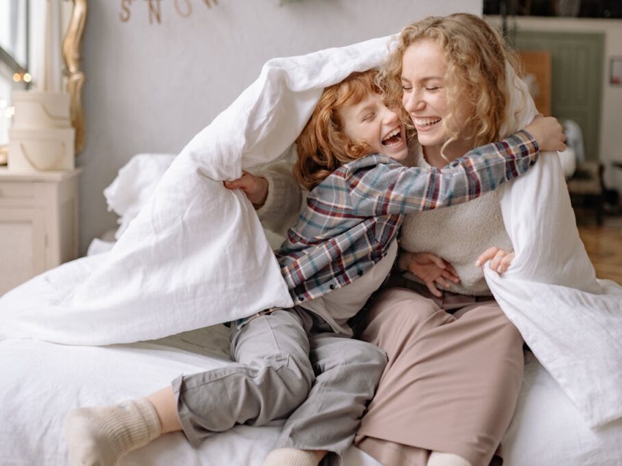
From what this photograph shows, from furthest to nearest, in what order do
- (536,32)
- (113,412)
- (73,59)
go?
(536,32), (73,59), (113,412)

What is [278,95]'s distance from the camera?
63.2 inches

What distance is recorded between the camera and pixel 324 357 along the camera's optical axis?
146 centimetres

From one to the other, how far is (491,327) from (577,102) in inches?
297

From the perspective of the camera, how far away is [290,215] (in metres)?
1.83

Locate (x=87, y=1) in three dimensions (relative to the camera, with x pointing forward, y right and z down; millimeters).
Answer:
(2821, -843, -874)

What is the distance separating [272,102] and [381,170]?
0.27 m

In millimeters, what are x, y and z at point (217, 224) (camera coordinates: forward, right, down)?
(1585, -198, -19)

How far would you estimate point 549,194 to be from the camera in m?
1.51

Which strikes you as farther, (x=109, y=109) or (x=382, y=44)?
(x=109, y=109)

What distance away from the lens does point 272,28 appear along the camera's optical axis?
2897mm

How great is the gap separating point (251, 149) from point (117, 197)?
1.20m

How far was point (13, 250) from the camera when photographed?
103 inches

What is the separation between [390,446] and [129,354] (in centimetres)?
56

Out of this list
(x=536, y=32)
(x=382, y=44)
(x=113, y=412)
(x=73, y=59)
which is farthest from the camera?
(x=536, y=32)

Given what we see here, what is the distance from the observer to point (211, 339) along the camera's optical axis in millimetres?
1712

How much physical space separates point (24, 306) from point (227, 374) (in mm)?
725

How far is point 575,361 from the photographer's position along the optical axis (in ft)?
4.52

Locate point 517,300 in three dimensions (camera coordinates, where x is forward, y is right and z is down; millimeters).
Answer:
(1461, 400, 131)

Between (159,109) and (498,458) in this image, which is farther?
(159,109)

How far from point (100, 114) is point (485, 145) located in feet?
6.06

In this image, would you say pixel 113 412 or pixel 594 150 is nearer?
pixel 113 412

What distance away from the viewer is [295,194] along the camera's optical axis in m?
1.82
